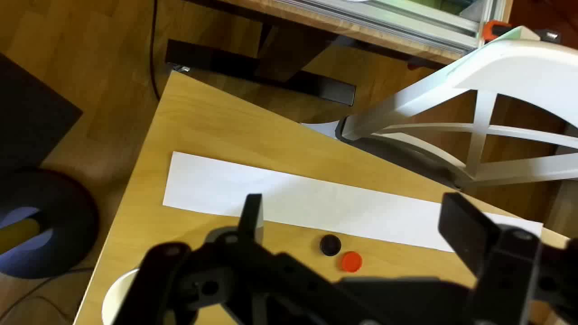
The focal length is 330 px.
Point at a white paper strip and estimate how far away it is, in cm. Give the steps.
Pixel: (209, 183)
Edge pixels: (307, 226), (316, 179)
Size in the image = sqrt((316 - 307)**2 + (226 - 179)**2) = 48 px
Actual size ~ 7.0 cm
Depth = focal length * actual size / size in the image = 330 * 7.0 / 48 = 48.1 cm
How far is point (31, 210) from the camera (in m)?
1.20
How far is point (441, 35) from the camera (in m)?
0.58
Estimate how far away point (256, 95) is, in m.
1.42
